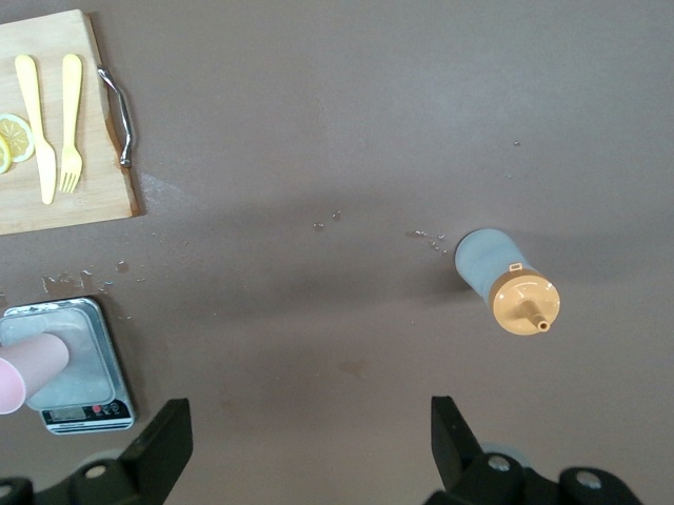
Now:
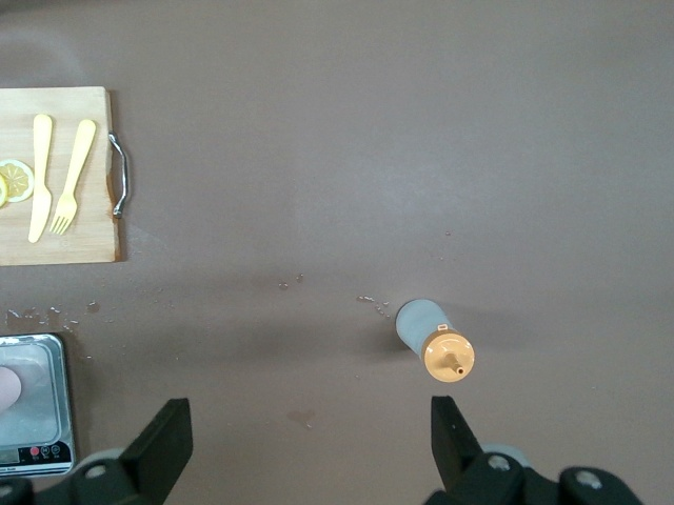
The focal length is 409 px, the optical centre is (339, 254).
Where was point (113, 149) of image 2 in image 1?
[107, 87]
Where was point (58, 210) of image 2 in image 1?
[64, 166]
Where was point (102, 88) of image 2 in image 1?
[79, 12]
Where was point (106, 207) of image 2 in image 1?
[112, 157]
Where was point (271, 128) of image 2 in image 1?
[281, 33]
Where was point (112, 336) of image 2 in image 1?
[146, 295]
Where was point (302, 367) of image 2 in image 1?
[350, 316]
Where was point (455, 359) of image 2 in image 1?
[534, 308]
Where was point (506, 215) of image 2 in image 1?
[597, 109]
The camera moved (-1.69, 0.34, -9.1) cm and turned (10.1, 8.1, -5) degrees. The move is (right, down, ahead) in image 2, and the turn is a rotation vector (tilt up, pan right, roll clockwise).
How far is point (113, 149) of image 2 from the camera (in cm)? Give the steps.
In image 1: (107, 87)
Lens distortion: small
With the camera's turn undone = (107, 87) rotated by (-10.1, -8.1, 5) degrees = (55, 133)
Parallax in x = 55 - 113 = -58 px
Pixels from centre = 55 - 339 = -284 px
Depth = (focal length * move right - pixels from centre * move ahead) / parallax = (409 * (-1.69) - (-284) * (-9.1)) / (-58) = (-691.21 - 2584.4) / (-58) = -3275.61 / (-58) = 56.5 cm
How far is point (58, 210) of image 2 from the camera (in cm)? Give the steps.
In image 1: (64, 166)
Lens distortion: small
With the camera's turn undone = (64, 166) rotated by (-10.1, -8.1, 5) degrees = (-13, 206)
Parallax in x = -13 - 58 = -71 px
Pixels from centre = -13 - 339 = -352 px
Depth = (focal length * move right - pixels from centre * move ahead) / parallax = (409 * (-1.69) - (-352) * (-9.1)) / (-71) = (-691.21 - 3203.2) / (-71) = -3894.41 / (-71) = 54.9 cm
